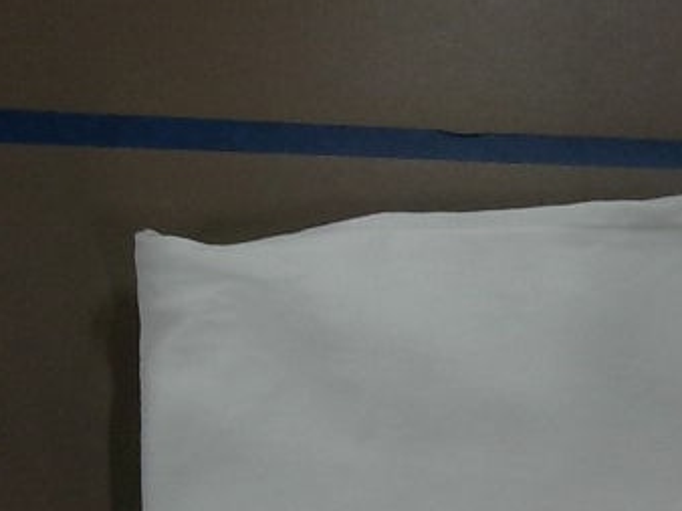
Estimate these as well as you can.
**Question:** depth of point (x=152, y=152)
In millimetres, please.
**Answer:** 271

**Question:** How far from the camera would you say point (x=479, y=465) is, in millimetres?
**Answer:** 263

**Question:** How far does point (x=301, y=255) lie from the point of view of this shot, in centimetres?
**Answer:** 26.3

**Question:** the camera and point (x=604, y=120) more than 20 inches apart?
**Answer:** No.

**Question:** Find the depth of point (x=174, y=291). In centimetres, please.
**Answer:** 25.4

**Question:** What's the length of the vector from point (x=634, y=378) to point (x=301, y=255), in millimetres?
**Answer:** 107

